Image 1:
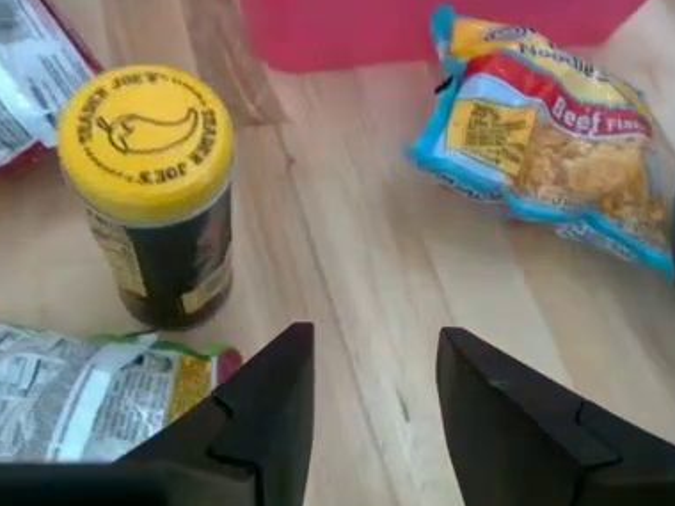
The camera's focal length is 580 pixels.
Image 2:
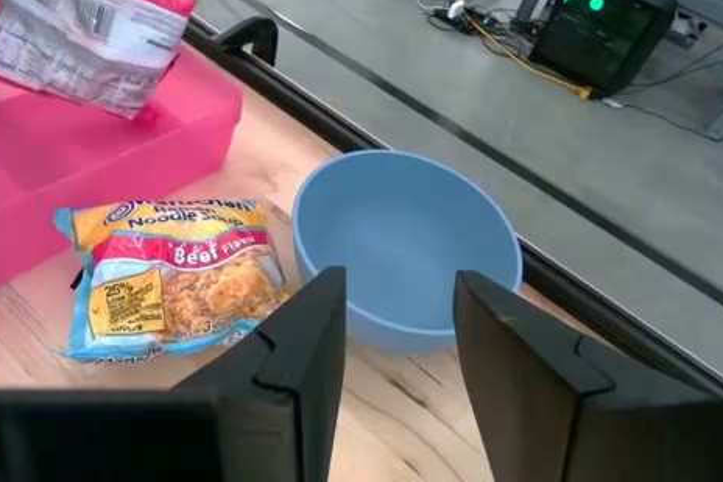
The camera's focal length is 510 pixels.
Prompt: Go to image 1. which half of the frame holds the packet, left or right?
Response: right

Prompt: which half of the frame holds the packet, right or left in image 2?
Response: left

